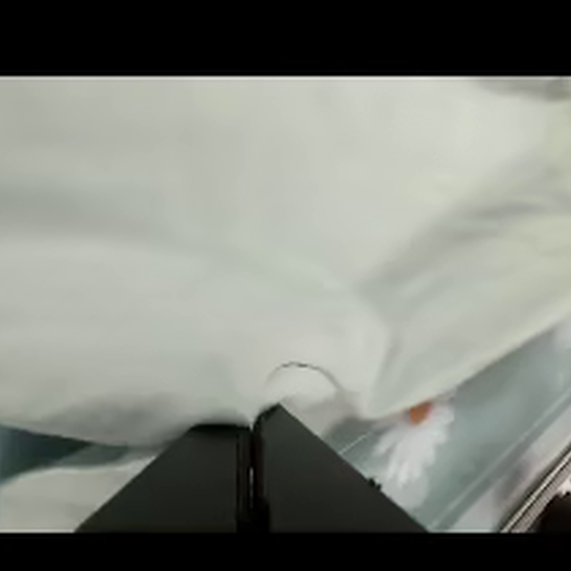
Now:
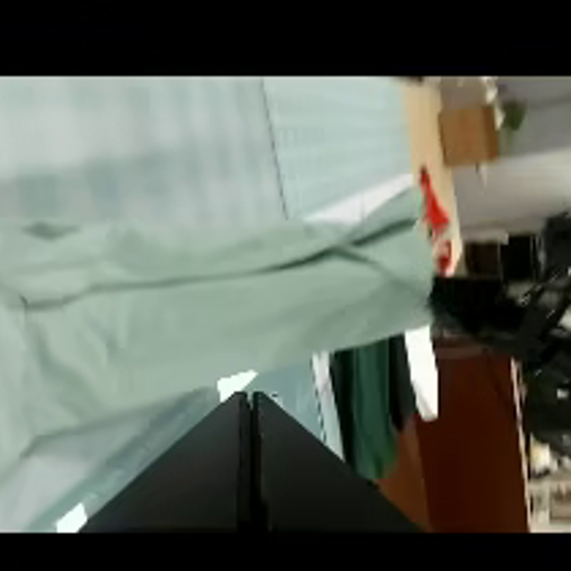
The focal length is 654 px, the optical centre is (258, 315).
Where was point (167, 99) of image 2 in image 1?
out of view
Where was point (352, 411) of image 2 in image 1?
out of view
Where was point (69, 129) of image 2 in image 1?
out of view
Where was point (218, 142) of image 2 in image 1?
out of view
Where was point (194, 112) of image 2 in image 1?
out of view
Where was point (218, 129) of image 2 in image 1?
out of view
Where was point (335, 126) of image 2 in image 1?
out of view
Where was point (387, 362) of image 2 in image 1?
out of view
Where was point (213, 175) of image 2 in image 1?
out of view
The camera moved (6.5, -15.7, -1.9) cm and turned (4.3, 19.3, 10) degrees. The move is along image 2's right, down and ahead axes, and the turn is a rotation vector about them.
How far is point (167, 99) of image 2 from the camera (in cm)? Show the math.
Match in image 1: out of view, so can't triangulate
Estimated depth ≈ 64.1 cm
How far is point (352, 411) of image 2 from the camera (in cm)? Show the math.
Match in image 1: out of view, so can't triangulate
Estimated depth ≈ 106.2 cm
